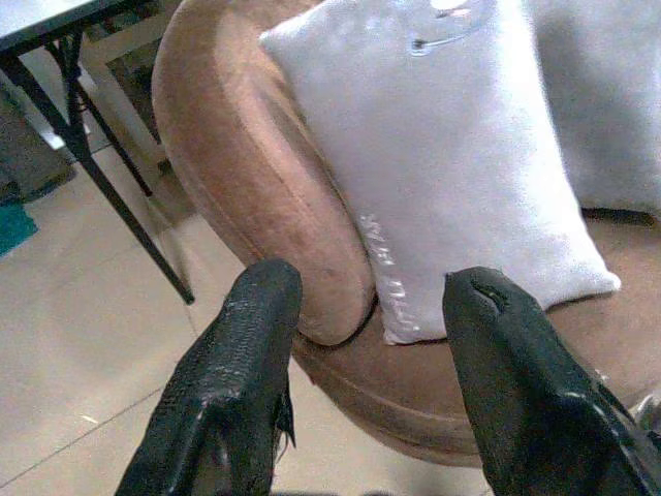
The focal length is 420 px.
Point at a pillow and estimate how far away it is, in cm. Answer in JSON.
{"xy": [437, 142], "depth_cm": 44.2}
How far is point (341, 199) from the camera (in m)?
0.516
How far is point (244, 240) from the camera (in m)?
0.432
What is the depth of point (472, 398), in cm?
8.5
